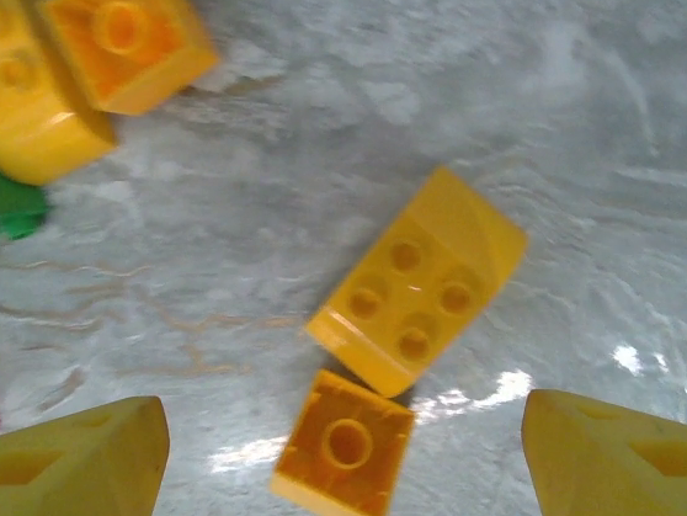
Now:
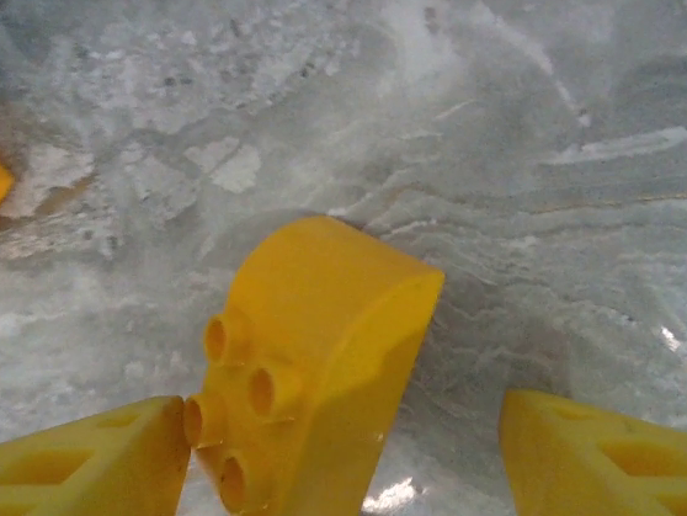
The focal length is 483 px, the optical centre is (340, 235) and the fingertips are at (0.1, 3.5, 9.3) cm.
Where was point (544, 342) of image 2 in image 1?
[575, 293]
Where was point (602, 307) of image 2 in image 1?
[621, 280]
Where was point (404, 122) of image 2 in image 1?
[532, 114]
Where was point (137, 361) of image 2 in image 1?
[269, 227]
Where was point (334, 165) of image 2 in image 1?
[471, 128]
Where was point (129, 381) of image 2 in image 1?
[258, 240]
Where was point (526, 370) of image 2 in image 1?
[556, 308]
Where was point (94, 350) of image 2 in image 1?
[236, 210]
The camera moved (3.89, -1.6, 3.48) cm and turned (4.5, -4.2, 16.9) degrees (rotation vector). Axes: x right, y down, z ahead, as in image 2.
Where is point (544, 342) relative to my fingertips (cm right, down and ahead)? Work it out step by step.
Same point in image 1: (575, 293)
Lens distortion: small
Without the rotation = (575, 293) rotated by (-4.5, 4.2, -16.9) degrees = (635, 254)
Parallax in x = 635 - 544 = 91 px
Pixels from centre = 635 - 340 = 295 px
Depth = (focal length × move right - pixels from centre × move ahead) / parallax = (483 × 3.89 - 295 × 3.48) / 91 = (1878.87 - 1026.6) / 91 = 852.27 / 91 = 9.4 cm
Right of the camera = (x - centre x) × depth / focal length = (544 - 340) × 9.4 / 483 = 4.0 cm
Down from the camera = (y - centre y) × depth / focal length = (342 - 235) × 9.4 / 483 = 2.1 cm
Offset = (right, down, depth) - fingertips = (4.0, 2.1, 9.4) - (0.1, 3.5, 9.3) = (3.9, -1.4, 0.1) cm
Would the fingertips close on that exact spot? maybe
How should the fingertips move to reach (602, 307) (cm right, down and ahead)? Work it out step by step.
Same point in image 1: (621, 280)
Lens distortion: small
Without the rotation = (621, 280) rotated by (-4.5, 4.2, -16.9) degrees = (678, 227)
Parallax in y = 227 - 307 = -80 px
Pixels from centre = 227 - 235 = -8 px
Depth = (focal length × move down - pixels from centre × move ahead) / parallax = (483 × (-1.6) - (-8) × 3.48) / (-80) = (-772.8 - (-27.84)) / (-80) = -744.96 / (-80) = 9.3 cm
Right of the camera = (x - centre x) × depth / focal length = (602 - 340) × 9.3 / 483 = 5.0 cm
Down from the camera = (y - centre y) × depth / focal length = (307 - 235) × 9.3 / 483 = 1.4 cm
Offset = (right, down, depth) - fingertips = (5.0, 1.4, 9.3) - (0.1, 3.5, 9.3) = (4.9, -2.1, 0.0) cm
Would the fingertips close on that exact spot? no
